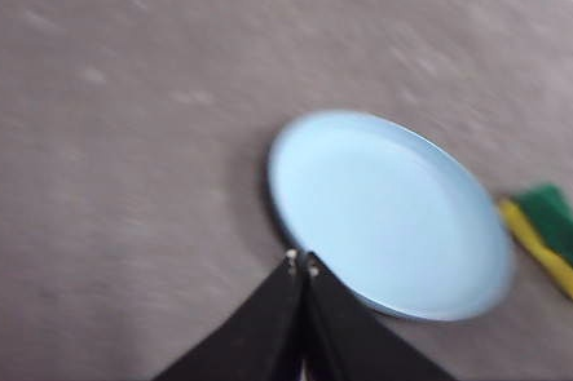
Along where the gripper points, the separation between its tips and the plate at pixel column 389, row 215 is 31.6 cm.
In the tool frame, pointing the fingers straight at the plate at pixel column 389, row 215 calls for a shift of 6.9 cm to the right and 13.9 cm down.
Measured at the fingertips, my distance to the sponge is 43.1 cm.
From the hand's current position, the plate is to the right.
